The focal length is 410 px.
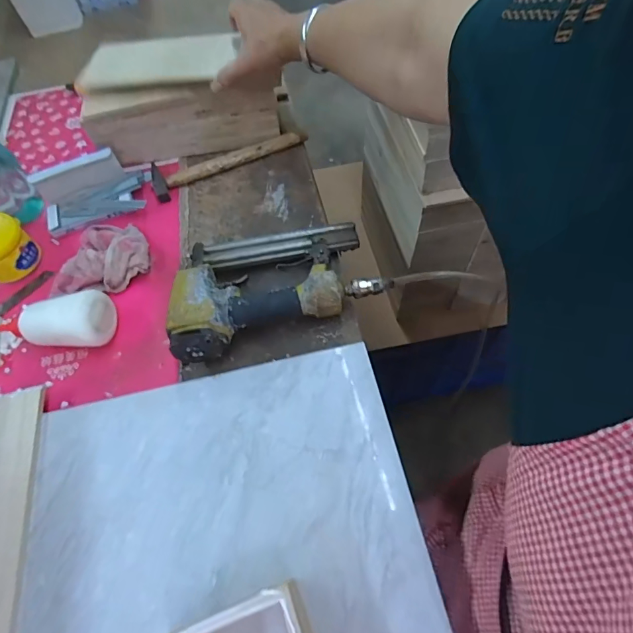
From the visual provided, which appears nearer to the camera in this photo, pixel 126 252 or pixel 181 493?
pixel 181 493

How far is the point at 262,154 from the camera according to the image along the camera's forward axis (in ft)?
2.082

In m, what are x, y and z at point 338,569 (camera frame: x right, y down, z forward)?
(0.018, 0.217, 0.351)

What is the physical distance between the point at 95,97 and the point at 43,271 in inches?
9.97

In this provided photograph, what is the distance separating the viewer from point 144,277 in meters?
0.546

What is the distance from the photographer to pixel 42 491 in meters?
0.409

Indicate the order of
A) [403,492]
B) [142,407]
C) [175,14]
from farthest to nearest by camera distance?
[175,14]
[142,407]
[403,492]

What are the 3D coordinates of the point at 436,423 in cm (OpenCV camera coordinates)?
(29.3, 26.2, 100.3)

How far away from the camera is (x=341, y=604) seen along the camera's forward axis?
33.9cm

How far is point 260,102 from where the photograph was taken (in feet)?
1.979

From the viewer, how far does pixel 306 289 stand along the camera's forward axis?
46.0 centimetres

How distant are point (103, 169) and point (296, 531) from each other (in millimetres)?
564

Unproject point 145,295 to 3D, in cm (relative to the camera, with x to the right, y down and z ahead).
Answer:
(-22.3, -2.7, 53.3)

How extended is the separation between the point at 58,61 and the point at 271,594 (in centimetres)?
105.5

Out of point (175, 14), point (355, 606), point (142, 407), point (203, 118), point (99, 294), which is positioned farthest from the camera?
point (175, 14)

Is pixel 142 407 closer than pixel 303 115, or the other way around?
pixel 142 407

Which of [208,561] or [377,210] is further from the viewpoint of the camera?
[377,210]

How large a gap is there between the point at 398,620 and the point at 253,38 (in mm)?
605

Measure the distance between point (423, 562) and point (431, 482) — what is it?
0.642m

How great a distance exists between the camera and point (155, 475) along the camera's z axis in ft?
1.323

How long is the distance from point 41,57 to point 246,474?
995 mm

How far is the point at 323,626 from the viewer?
333 millimetres

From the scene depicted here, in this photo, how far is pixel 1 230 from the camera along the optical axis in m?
0.534
